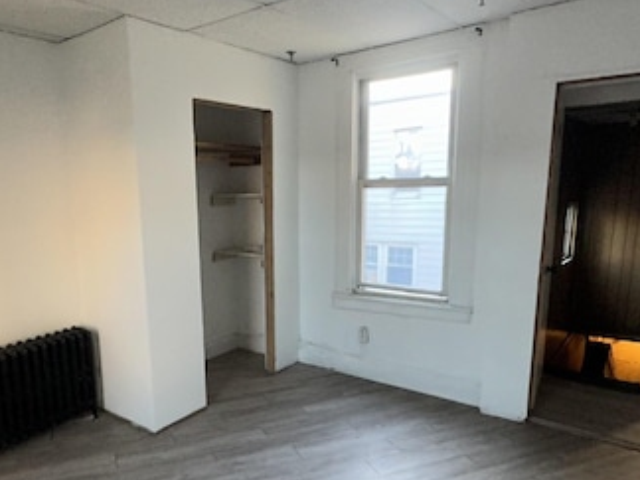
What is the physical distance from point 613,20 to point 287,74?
2.10m

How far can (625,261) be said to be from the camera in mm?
4946

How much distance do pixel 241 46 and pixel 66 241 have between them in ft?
5.98

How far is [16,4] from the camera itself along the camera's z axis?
2382mm

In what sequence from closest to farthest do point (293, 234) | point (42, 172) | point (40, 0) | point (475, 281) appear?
point (40, 0) → point (42, 172) → point (475, 281) → point (293, 234)

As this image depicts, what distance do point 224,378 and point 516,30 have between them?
3137 millimetres

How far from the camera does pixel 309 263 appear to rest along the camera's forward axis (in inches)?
165

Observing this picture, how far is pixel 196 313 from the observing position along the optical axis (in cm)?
320

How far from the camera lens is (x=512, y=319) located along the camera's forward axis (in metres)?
3.28

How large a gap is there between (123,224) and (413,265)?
85.8 inches

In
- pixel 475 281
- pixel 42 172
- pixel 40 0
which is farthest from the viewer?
pixel 475 281

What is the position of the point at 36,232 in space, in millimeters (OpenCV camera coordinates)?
(-1868, -47, 2924)

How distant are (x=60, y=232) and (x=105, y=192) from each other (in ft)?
1.60

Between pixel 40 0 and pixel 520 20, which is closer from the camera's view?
pixel 40 0

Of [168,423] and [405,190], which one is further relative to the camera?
[405,190]

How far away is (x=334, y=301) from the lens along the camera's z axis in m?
4.09

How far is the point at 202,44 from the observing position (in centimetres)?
319

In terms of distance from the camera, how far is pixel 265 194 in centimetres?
392

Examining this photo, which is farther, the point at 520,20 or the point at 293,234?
the point at 293,234

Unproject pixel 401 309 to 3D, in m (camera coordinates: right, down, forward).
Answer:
(0.58, 0.55, 3.77)

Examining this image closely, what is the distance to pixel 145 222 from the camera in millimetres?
2814

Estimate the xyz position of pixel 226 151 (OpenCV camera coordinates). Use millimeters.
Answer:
(-819, -720, 4025)

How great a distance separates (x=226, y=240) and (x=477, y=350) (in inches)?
92.2
